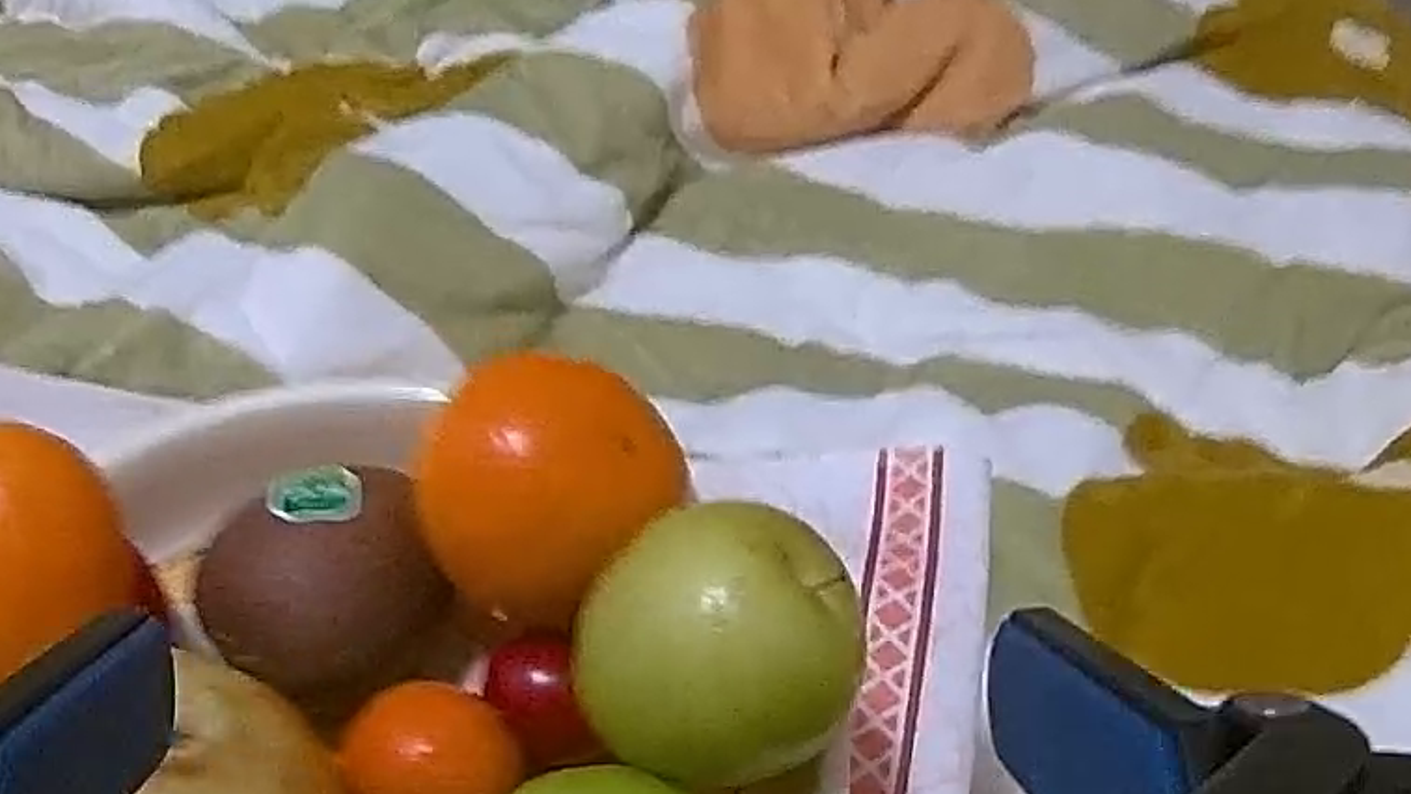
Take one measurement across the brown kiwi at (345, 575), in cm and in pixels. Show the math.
Real size ~ 5.2 cm
Opposite edges: (202, 628), (425, 547)
Size in the image = sqrt((425 - 202)**2 + (628 - 547)**2) = 237 px
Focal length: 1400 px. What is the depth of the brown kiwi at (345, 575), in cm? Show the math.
Distance from the camera = focal length * real size / size in the image = 1400 * 5.2 / 237 = 30.7 cm
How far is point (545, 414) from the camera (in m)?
0.28
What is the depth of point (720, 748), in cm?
23.8
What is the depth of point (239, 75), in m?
0.84
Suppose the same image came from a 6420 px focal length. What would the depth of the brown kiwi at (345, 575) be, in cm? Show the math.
Distance from the camera = focal length * real size / size in the image = 6420 * 5.2 / 237 = 140.9 cm
